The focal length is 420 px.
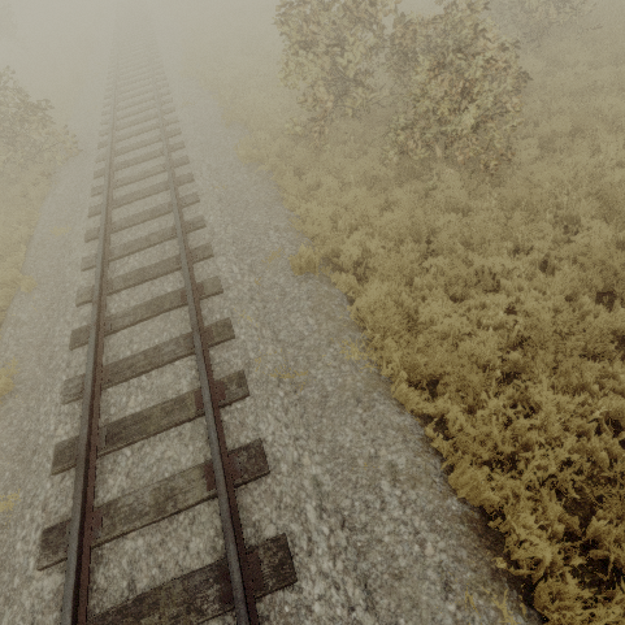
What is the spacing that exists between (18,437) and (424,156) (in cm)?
830

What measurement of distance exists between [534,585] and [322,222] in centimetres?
598

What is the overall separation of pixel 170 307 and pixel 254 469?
316 centimetres

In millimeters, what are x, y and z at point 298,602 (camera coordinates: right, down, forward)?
(-124, 2508, 3734)

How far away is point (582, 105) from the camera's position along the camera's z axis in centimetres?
924

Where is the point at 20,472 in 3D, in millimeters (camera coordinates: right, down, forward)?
(-3702, 2007, 5367)

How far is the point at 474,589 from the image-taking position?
3700mm

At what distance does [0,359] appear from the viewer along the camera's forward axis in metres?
6.96

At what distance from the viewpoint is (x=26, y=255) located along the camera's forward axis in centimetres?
938

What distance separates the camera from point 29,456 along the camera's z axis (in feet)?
17.8

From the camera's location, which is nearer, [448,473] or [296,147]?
[448,473]

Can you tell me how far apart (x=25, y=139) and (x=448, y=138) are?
12256mm

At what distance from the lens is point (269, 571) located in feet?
12.8

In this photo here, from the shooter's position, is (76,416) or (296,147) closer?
(76,416)

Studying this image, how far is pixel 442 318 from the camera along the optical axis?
577cm

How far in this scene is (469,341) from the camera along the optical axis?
5.47 meters

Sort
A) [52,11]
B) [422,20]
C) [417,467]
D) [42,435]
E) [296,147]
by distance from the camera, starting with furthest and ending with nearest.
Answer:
1. [52,11]
2. [296,147]
3. [422,20]
4. [42,435]
5. [417,467]

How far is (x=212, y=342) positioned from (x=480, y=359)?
142 inches

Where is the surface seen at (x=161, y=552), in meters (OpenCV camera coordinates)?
(-1.49, 2.37, 4.23)

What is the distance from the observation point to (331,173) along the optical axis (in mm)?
9380

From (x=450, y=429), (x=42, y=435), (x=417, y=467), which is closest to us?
(x=417, y=467)

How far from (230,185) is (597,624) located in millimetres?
9003
